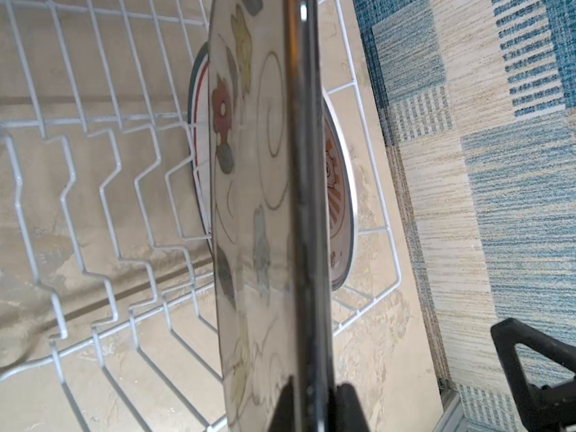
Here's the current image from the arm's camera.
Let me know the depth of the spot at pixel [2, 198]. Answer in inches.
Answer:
10.7 inches
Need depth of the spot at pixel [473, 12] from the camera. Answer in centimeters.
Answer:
49.1 centimeters
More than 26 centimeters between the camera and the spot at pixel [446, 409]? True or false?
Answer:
True
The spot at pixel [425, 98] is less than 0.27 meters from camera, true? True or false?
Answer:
False
